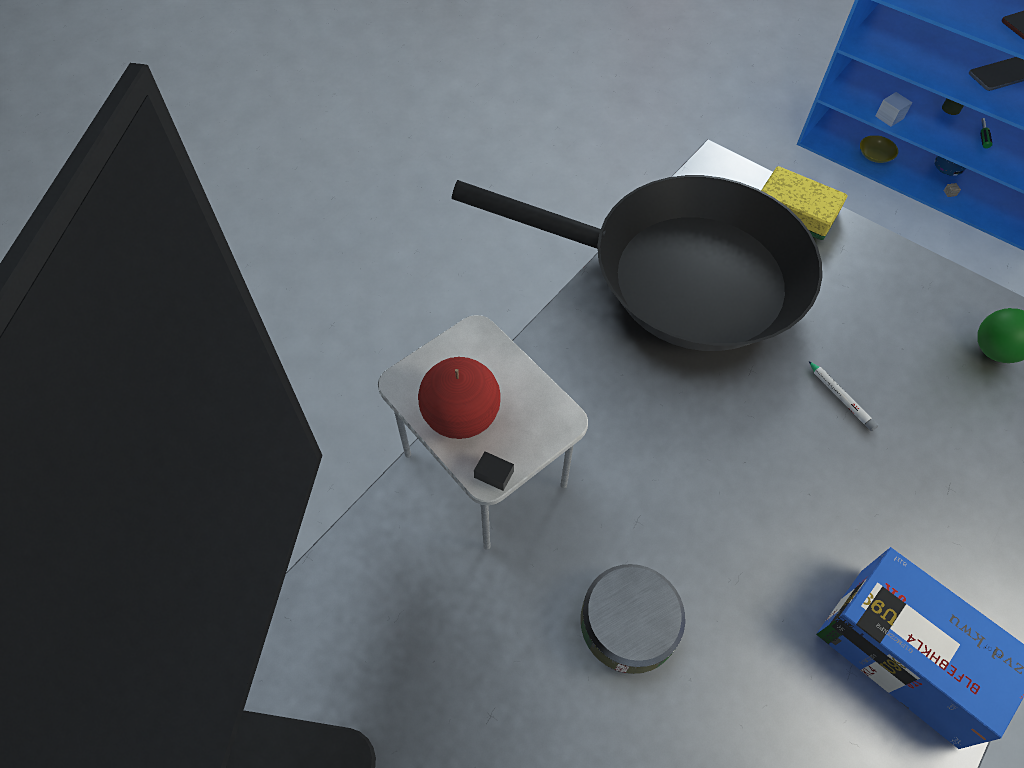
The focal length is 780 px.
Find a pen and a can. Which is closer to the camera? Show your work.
Pen: pixel (844, 397), depth: about 78.5 cm
Can: pixel (632, 618), depth: about 64.1 cm
Depths: 64.1 < 78.5
Answer: can
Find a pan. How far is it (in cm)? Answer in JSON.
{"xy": [692, 257], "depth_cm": 88.7}
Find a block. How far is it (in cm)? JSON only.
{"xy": [493, 470], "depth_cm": 59.1}
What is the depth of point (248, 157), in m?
1.97
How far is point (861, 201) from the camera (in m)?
1.90
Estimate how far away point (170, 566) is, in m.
0.40
